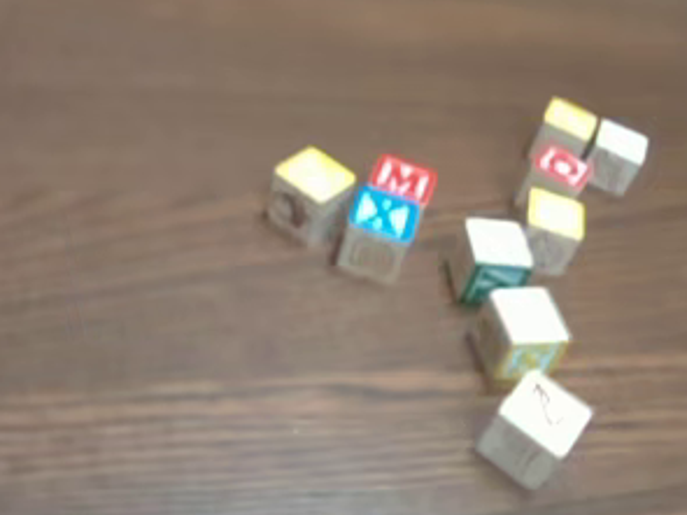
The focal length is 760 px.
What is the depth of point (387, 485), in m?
0.297
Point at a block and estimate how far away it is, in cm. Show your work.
Pixel: (541, 418)
Edge pixels: (505, 471), (563, 389)
Size in the image = sqrt((563 - 505)^2 + (471 - 389)^2) = 100 px
True size: about 4.1 cm
Depth = focal length * true size / size in the image = 760 * 4.1 / 100 = 31.2 cm
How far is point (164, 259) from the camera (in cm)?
34.5
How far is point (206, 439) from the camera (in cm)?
29.1
